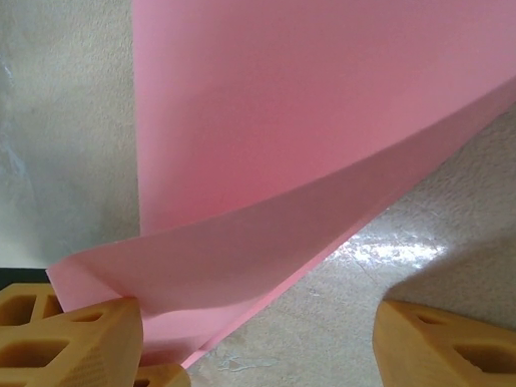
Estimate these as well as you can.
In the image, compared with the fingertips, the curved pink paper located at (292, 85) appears higher.
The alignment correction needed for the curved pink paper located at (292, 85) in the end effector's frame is 0.6 centimetres right and 5.2 centimetres up.
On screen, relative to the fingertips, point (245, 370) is lower.
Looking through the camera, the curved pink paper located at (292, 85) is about 8.0 centimetres away.
